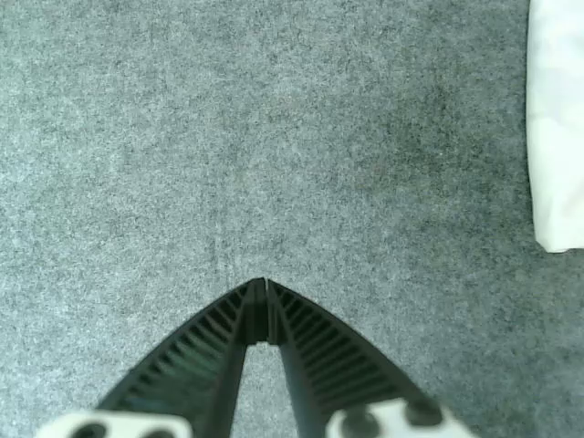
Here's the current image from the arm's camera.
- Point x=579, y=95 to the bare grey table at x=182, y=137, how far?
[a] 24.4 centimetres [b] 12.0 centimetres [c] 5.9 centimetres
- [a] 24.4 centimetres
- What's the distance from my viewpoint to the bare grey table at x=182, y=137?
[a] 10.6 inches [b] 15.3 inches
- [a] 10.6 inches
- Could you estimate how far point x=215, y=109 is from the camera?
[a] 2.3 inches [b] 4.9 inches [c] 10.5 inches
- [c] 10.5 inches
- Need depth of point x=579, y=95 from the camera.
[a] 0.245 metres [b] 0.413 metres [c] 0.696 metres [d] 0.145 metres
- [a] 0.245 metres
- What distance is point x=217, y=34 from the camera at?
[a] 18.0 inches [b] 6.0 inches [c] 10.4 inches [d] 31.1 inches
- [c] 10.4 inches
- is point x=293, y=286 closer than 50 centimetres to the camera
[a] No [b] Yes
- [b] Yes
